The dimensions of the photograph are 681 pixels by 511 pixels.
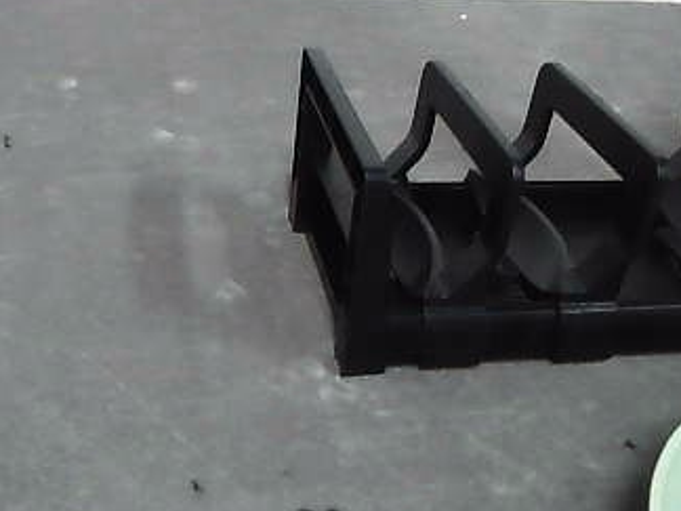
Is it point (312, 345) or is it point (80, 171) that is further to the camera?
point (80, 171)

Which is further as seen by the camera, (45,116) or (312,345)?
(45,116)

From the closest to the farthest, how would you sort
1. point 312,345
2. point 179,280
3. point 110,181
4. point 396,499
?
point 396,499, point 312,345, point 179,280, point 110,181

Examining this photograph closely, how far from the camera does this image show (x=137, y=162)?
1.519ft

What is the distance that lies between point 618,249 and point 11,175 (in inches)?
10.55

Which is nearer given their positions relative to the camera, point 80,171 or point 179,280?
point 179,280

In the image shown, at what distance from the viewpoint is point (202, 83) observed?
56.2cm

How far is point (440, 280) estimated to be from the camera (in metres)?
0.349

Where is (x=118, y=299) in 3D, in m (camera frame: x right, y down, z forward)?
(-0.084, 0.017, 0.361)

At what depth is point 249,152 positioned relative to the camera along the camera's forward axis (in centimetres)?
48.6

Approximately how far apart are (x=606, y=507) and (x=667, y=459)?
0.027 m

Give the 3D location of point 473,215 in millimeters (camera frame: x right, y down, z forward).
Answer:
(58, -17, 423)

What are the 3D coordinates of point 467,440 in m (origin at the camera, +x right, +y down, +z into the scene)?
(0.042, 0.061, 0.311)

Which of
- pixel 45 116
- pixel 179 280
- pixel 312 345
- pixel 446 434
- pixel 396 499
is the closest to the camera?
pixel 396 499

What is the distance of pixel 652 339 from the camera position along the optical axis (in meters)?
0.364

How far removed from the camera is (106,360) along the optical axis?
328 millimetres

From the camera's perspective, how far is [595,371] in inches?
13.90

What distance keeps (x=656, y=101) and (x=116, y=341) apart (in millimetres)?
403

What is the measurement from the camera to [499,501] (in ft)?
0.947

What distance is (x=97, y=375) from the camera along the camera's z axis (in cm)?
32.0

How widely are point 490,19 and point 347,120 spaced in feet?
1.343

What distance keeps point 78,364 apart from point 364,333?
99 mm

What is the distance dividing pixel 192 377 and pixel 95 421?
3.9 cm
